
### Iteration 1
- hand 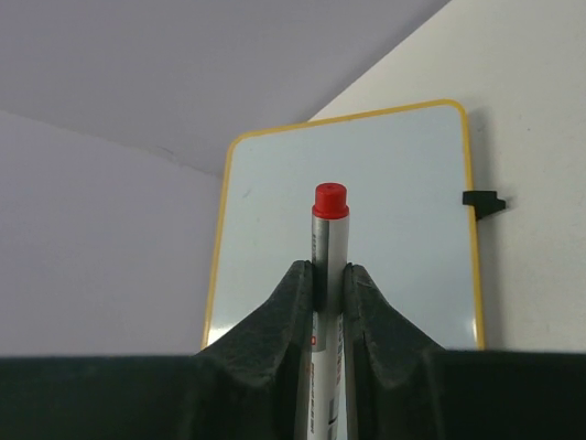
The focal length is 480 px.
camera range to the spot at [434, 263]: 17.0 in

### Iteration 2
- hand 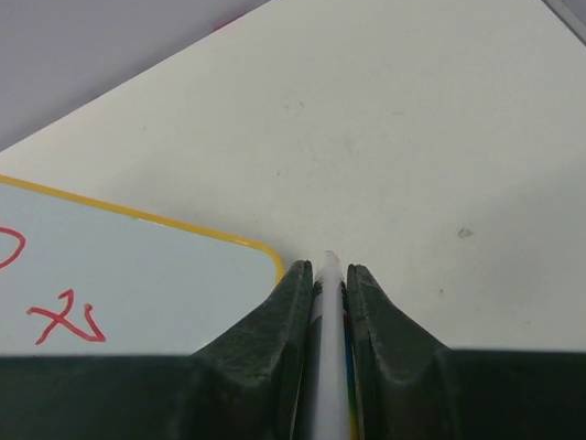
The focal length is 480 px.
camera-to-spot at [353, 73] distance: 19.6 in
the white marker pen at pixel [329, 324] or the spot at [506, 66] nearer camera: the white marker pen at pixel [329, 324]
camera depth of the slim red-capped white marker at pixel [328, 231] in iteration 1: 5.2 in
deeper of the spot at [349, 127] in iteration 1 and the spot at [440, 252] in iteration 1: the spot at [349, 127] in iteration 1
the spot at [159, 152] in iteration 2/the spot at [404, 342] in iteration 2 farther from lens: the spot at [159, 152] in iteration 2
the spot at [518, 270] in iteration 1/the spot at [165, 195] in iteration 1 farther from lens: the spot at [165, 195] in iteration 1
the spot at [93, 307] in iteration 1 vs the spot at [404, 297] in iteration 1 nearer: the spot at [404, 297] in iteration 1
